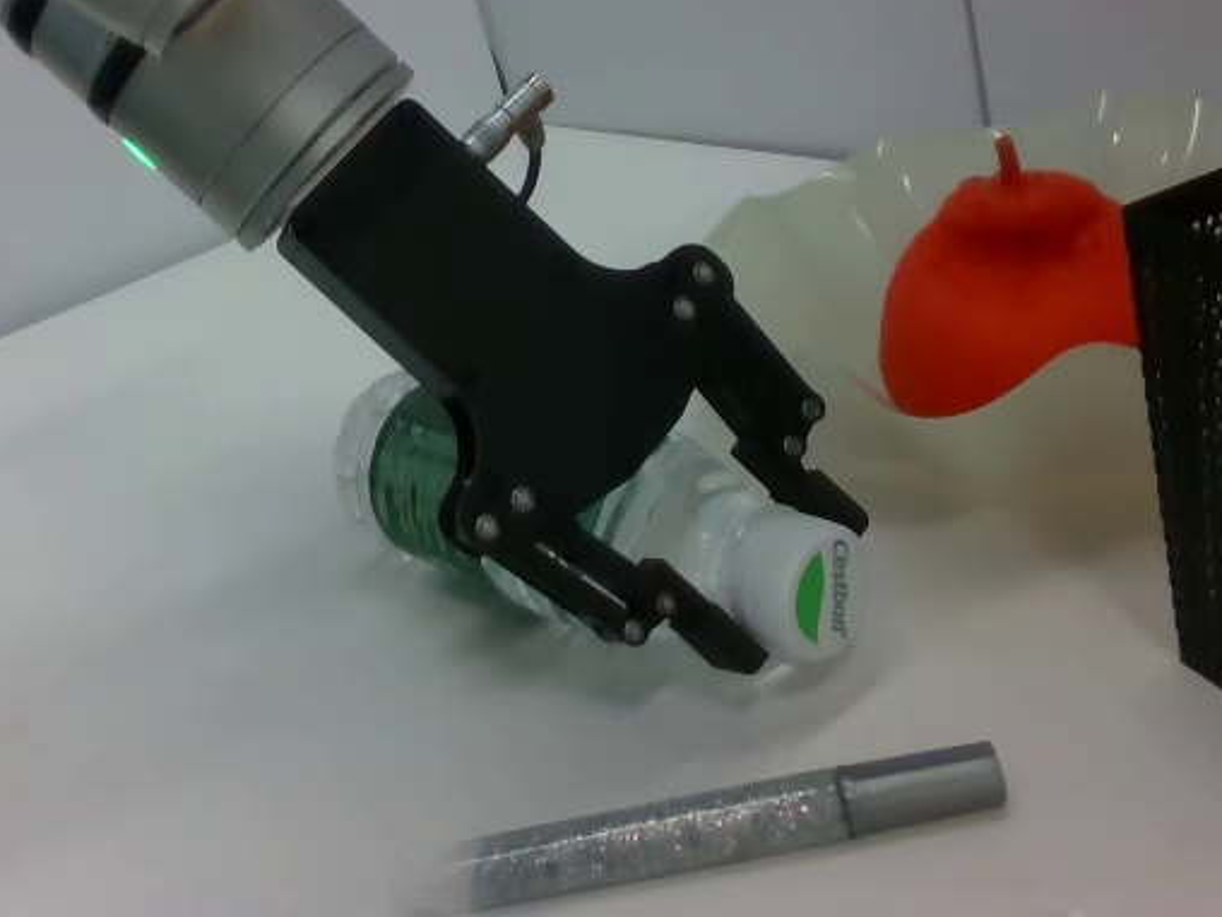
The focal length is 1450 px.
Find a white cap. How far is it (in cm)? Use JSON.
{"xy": [792, 578], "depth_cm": 33.1}
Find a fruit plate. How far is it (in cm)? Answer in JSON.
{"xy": [814, 253], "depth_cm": 50.5}
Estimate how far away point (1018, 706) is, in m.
0.33
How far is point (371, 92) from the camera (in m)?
0.31
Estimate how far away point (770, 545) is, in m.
0.34
